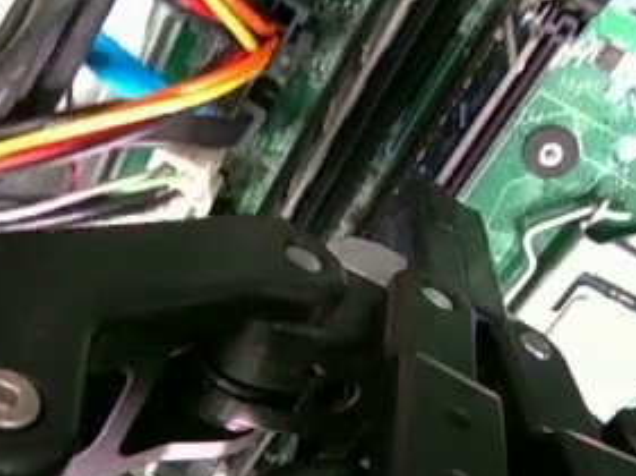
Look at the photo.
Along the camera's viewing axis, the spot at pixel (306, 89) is 19.1 cm out.
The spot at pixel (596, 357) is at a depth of 20.8 cm.
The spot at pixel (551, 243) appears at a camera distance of 20.1 cm.
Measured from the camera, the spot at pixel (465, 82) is 17.1 cm away.
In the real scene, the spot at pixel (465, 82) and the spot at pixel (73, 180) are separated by 7.6 cm, point to point.
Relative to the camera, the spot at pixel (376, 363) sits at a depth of 10.9 cm.
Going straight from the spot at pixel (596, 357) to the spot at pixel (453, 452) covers 13.1 cm.
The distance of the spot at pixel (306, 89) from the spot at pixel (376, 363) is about 9.4 cm.
